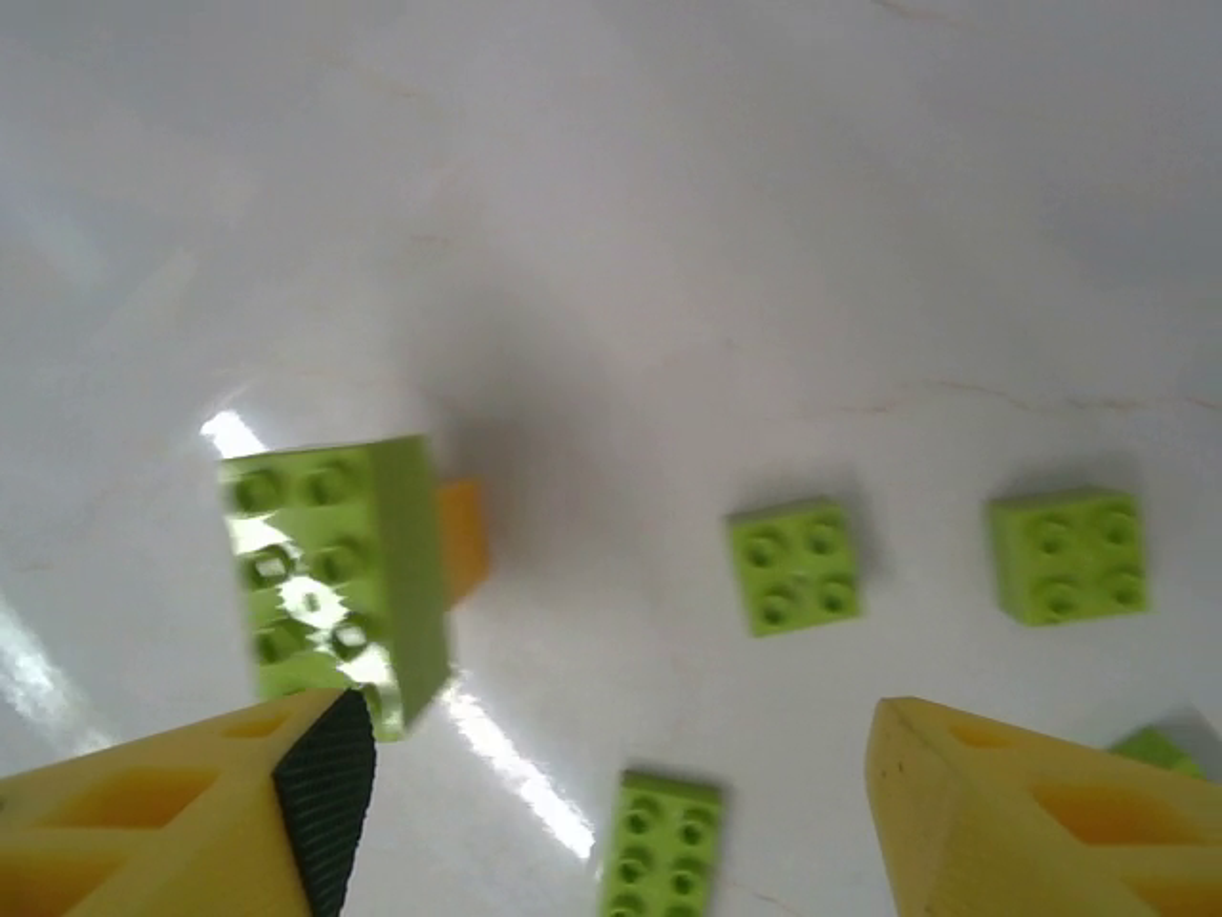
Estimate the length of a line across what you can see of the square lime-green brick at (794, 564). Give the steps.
True size ~ 3.2 cm
Endpoints: (736, 575), (857, 554)
Apparent size = sqrt((857 - 736)**2 + (575 - 554)**2) = 123 px
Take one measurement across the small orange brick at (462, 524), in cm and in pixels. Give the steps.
True size ~ 3.3 cm
Endpoints: (457, 481), (471, 593)
Apparent size = sqrt((471 - 457)**2 + (593 - 481)**2) = 113 px
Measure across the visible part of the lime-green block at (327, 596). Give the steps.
True size ~ 4.6 cm
Endpoints: (243, 607), (446, 581)
Apparent size = sqrt((446 - 243)**2 + (607 - 581)**2) = 205 px
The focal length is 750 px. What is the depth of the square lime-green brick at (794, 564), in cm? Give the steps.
Distance = focal length * true size / apparent size = 750 * 3.2 / 123 = 19.5 cm
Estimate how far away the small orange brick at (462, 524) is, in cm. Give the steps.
Distance = focal length * true size / apparent size = 750 * 3.3 / 113 = 21.9 cm
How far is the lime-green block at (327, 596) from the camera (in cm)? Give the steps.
Distance = focal length * true size / apparent size = 750 * 4.6 / 205 = 16.8 cm
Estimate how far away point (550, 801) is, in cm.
23.7
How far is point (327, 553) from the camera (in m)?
0.152
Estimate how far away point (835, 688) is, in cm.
22.4
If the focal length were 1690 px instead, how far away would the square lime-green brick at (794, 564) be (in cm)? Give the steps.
Distance = focal length * true size / apparent size = 1690 * 3.2 / 123 = 44.0 cm
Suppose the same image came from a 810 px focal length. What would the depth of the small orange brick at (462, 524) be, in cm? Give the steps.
Distance = focal length * true size / apparent size = 810 * 3.3 / 113 = 23.7 cm
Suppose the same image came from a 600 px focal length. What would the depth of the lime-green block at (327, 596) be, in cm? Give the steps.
Distance = focal length * true size / apparent size = 600 * 4.6 / 205 = 13.5 cm
